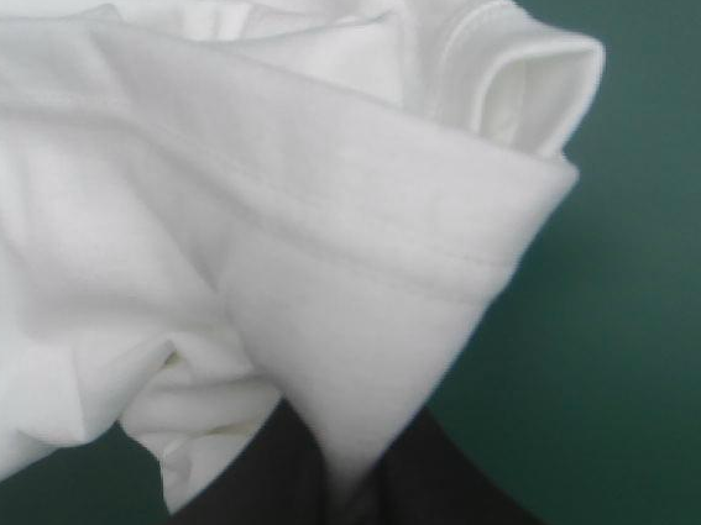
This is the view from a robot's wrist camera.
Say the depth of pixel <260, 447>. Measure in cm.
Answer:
about 8.6 cm
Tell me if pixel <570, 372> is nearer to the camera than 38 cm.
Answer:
yes
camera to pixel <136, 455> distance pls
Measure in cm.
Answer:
about 22.2 cm
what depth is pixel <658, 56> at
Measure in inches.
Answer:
about 6.5 in
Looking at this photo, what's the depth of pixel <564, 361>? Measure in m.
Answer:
about 0.189 m
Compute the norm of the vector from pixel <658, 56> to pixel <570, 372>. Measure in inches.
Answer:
about 3.7 in
